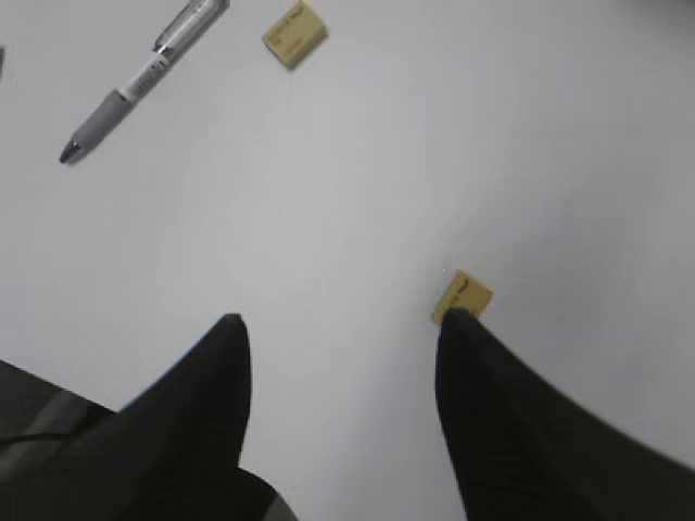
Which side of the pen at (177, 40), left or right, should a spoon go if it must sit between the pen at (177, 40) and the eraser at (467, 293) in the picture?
right
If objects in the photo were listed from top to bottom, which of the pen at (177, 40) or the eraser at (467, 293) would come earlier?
the pen
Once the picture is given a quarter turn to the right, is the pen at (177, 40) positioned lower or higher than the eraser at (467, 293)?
higher
